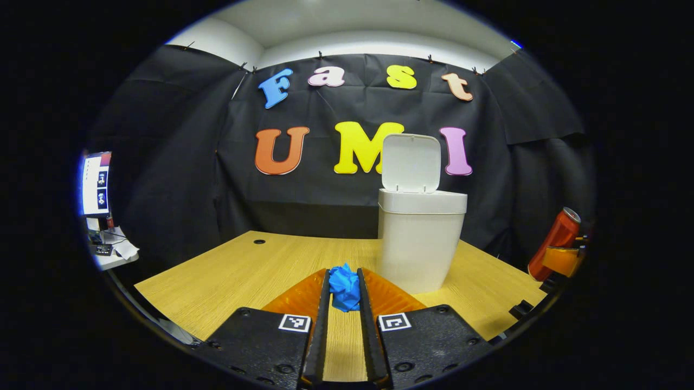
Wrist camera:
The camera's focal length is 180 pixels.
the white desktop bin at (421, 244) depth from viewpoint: 31.2 cm
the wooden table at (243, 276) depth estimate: 37.0 cm
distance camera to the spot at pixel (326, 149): 78.2 cm
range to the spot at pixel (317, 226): 77.4 cm
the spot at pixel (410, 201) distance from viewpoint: 30.5 cm
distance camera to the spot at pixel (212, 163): 71.3 cm
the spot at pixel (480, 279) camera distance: 33.4 cm
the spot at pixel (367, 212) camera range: 75.7 cm
